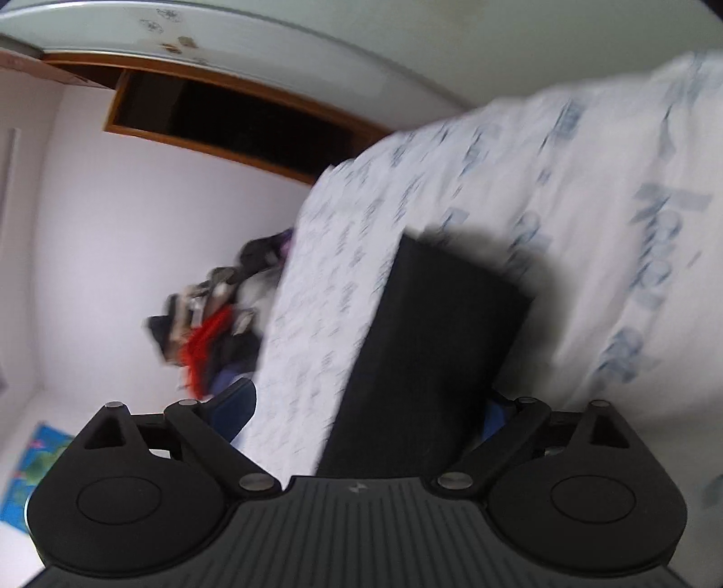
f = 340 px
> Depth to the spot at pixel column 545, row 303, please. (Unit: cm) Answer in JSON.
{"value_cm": 11.9}
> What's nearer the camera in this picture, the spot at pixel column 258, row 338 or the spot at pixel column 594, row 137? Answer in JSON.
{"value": "spot at pixel column 594, row 137"}
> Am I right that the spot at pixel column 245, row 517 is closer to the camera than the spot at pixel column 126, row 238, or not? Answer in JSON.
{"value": true}
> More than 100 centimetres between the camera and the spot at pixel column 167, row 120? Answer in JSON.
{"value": true}
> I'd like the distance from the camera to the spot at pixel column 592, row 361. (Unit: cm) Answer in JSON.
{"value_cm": 9.6}
